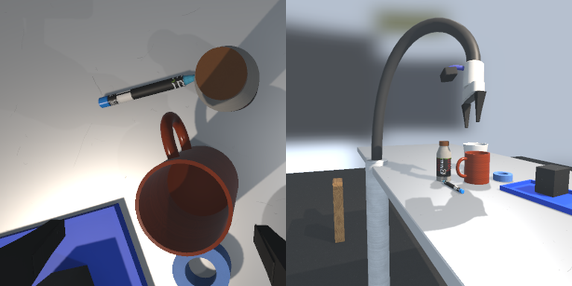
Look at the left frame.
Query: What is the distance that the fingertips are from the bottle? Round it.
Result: approx 0.09 m
